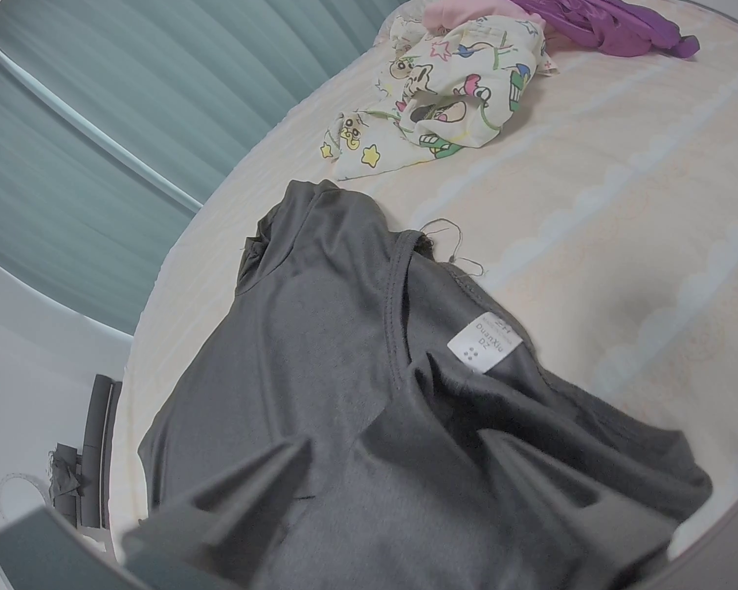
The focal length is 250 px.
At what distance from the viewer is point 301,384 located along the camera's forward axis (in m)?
0.171

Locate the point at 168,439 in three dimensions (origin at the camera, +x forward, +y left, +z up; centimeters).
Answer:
(27.7, 29.1, -20.1)

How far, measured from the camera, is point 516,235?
5.24 inches

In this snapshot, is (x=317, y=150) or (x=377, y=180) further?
(x=317, y=150)

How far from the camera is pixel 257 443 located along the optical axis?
0.566 feet

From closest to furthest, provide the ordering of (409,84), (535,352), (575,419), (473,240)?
1. (575,419)
2. (535,352)
3. (473,240)
4. (409,84)

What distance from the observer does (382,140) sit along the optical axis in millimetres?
227

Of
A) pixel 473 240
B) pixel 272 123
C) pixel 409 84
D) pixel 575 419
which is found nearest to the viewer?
pixel 575 419

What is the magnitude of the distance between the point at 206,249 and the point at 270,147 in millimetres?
374

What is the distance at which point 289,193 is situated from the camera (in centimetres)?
32.2

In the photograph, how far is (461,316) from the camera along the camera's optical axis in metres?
0.123

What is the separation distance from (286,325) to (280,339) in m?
0.013

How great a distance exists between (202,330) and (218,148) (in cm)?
135.4

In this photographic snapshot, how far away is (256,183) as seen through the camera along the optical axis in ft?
1.832

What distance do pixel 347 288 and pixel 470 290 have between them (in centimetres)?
8.9

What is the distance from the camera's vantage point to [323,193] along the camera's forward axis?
0.739 ft

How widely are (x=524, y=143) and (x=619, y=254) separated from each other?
0.380 feet

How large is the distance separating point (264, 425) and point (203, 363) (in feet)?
0.560

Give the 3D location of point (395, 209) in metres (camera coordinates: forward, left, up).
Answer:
(0.203, -0.022, 0.070)

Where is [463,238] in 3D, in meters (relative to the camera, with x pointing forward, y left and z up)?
(0.154, -0.060, 0.036)

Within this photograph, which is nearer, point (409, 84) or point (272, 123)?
point (409, 84)

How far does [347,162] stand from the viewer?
0.257m
